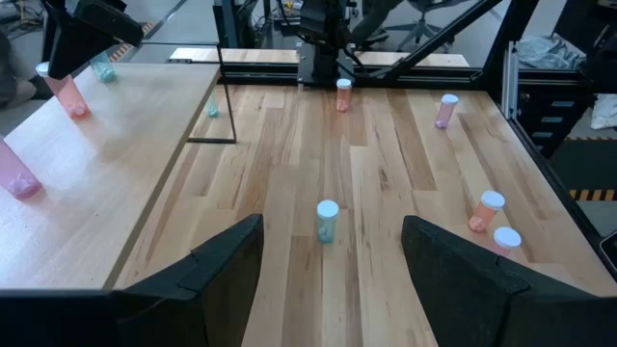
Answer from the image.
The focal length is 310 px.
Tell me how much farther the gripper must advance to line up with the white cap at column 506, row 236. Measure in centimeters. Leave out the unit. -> 21.1
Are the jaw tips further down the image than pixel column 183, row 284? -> no
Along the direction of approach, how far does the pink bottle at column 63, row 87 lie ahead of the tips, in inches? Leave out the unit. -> 10.4
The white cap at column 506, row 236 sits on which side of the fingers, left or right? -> right
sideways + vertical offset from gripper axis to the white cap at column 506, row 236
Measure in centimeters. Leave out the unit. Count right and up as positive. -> [21.1, -12.9]
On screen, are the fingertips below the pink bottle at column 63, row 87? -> yes
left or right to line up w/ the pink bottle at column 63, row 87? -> left
